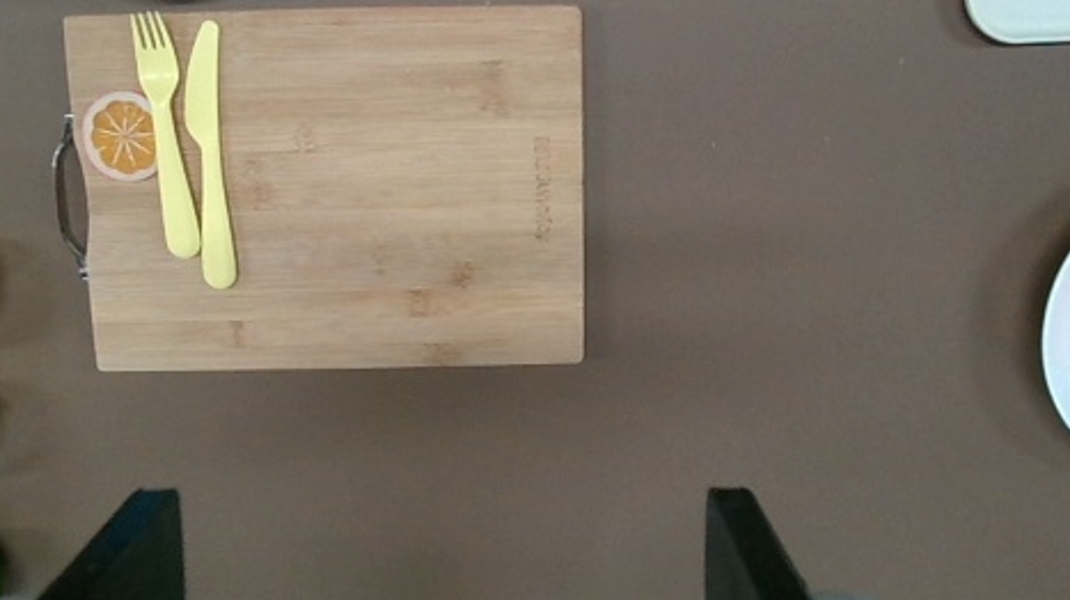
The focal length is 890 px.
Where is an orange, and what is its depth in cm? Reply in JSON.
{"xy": [115, 145], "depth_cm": 56.7}
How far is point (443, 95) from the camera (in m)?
0.568
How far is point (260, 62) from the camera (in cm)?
56.4
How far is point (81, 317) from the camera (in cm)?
59.8
